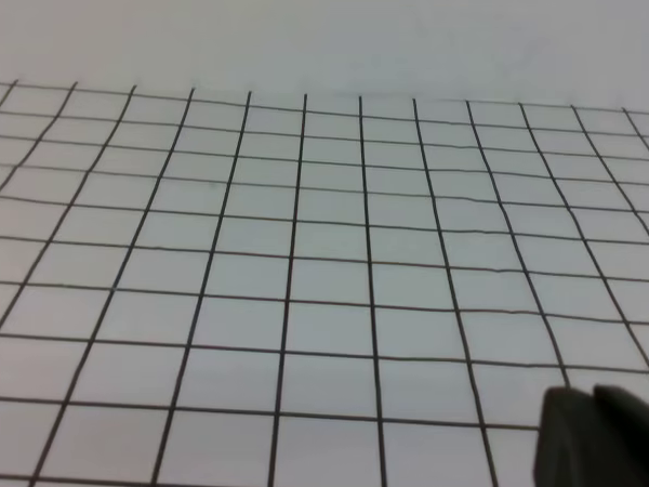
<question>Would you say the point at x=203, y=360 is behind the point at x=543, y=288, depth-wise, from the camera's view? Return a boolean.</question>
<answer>false</answer>
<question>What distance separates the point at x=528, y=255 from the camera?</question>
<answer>44.8 centimetres</answer>
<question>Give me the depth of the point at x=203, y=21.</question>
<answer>55.2 centimetres</answer>
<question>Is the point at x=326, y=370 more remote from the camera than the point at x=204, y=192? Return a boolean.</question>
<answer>false</answer>
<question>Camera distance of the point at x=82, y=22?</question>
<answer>54.6 centimetres</answer>
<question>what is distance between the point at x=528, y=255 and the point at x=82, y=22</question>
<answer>39.7 centimetres</answer>
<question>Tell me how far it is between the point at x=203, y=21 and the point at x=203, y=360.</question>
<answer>32.3 centimetres</answer>
